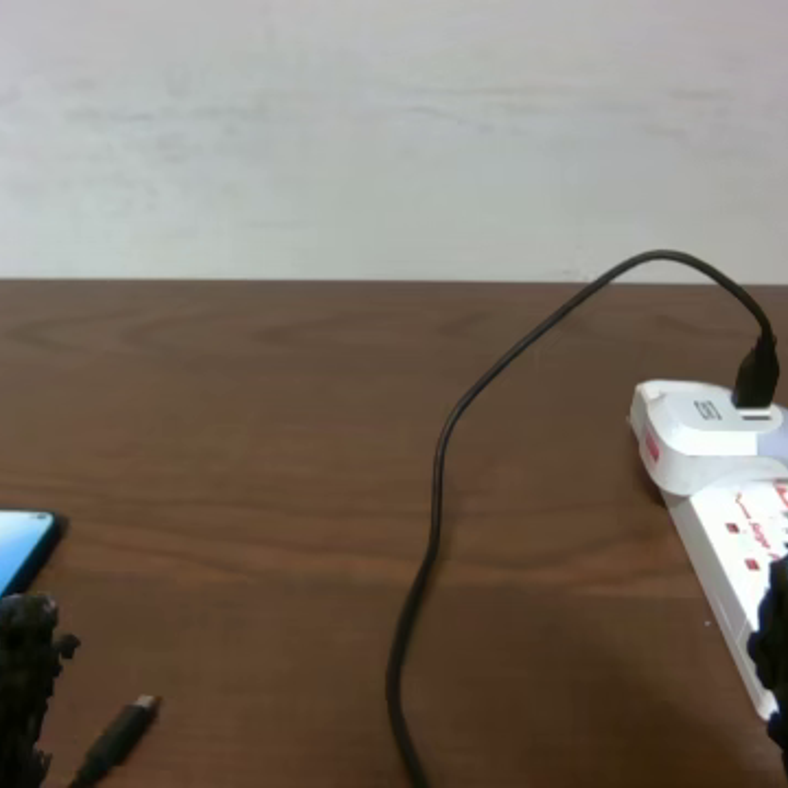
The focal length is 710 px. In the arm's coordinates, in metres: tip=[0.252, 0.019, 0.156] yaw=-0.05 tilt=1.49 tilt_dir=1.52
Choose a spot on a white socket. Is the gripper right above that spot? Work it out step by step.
White socket: at (760, 515)
Going straight down, the gripper lands: below the image
Gap right in the image ≈ 0.160 m
Gap up in the image ≈ 0.173 m
Image right, in the arm's axes = (cos(yaw), sin(yaw)) = (cos(-0.05), sin(-0.05)) = (0.999, -0.050)
Image up, in the arm's axes = (-sin(yaw), cos(yaw)) = (0.050, 0.999)
Move = gap right · image right + gap up · image up = 0.160 · (0.999, -0.050) + 0.173 · (0.050, 0.999) = (0.168, 0.165) m
New position = tip + move = (0.252, 0.019) + (0.168, 0.165) = (0.420, 0.184) m
Distance to move = √(0.168² + 0.165²) = 0.235 m
Lined up (within 0.02 m)? 0.235 ≥ 0.02, so no
